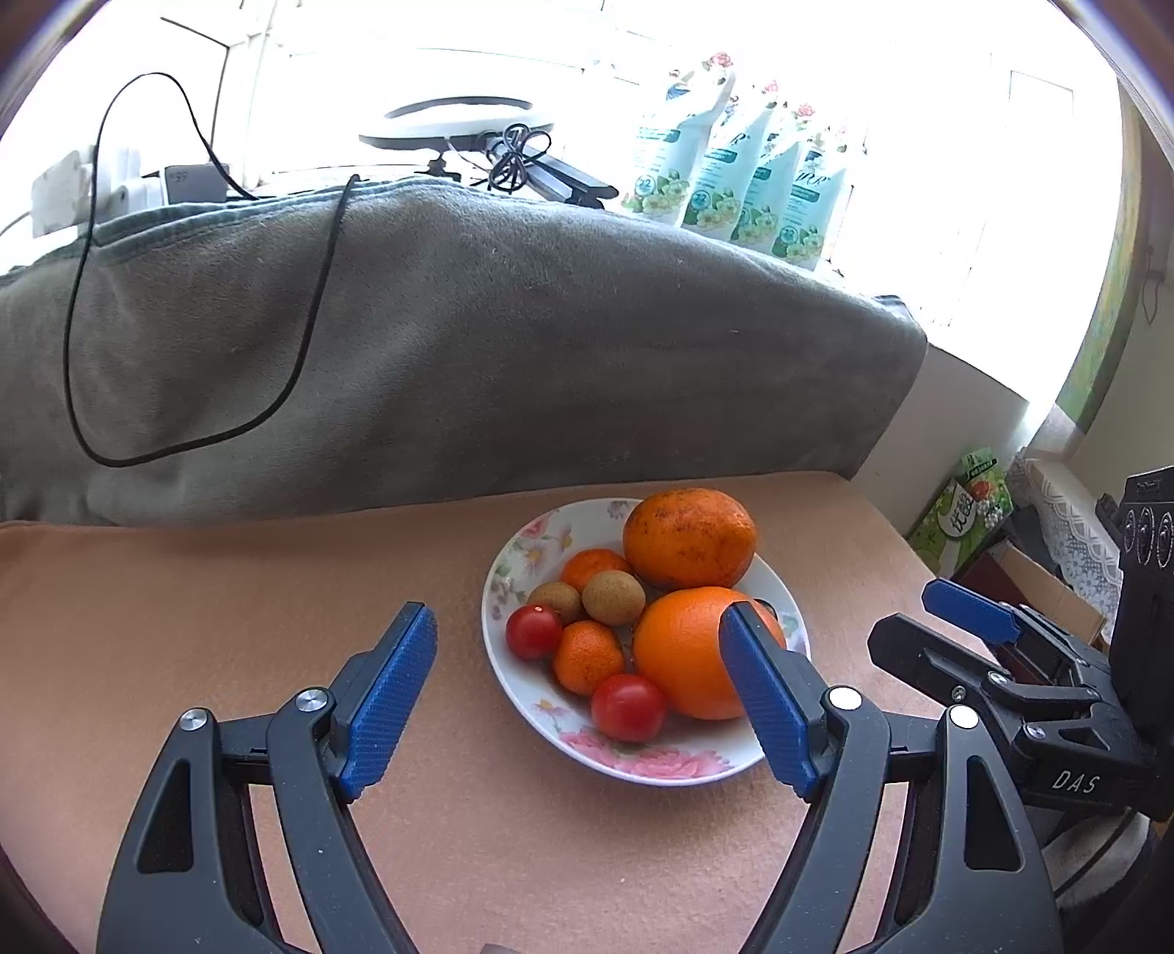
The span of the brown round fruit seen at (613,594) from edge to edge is 0.029 meters.
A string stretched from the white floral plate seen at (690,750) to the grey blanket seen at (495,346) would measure 0.211 meters.
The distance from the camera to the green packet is 0.578 meters.
